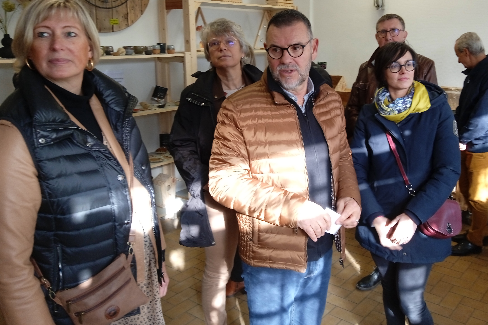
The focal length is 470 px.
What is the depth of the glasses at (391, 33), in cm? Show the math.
Opposite edges: (376, 34), (404, 30)
Actual span ~ 16.8 cm
Span in the image = sqrt((404 - 376)**2 + (34 - 30)**2) = 28 px
Distance = focal length * actual span / span in the image = 470 * 16.8 / 28 = 282.0 cm
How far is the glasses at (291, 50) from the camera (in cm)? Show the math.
Opposite edges: (265, 48), (305, 45)
Actual span ~ 13.5 cm
Span in the image = sqrt((305 - 265)**2 + (48 - 45)**2) = 40 px
Distance = focal length * actual span / span in the image = 470 * 13.5 / 40 = 158.6 cm
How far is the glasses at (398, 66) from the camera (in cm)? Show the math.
Opposite edges: (388, 67), (416, 64)
Actual span ~ 13.0 cm
Span in the image = sqrt((416 - 388)**2 + (67 - 64)**2) = 28 px
Distance = focal length * actual span / span in the image = 470 * 13.0 / 28 = 218.2 cm
